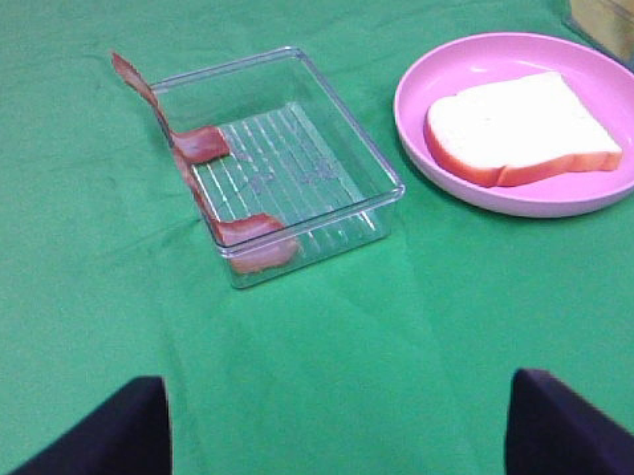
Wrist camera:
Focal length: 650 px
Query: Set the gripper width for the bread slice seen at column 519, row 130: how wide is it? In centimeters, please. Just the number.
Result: 13.3
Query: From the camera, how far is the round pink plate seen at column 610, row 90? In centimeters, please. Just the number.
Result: 55.4
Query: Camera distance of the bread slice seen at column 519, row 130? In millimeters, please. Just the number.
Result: 507
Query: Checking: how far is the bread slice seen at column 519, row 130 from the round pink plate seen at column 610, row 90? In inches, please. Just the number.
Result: 4.3
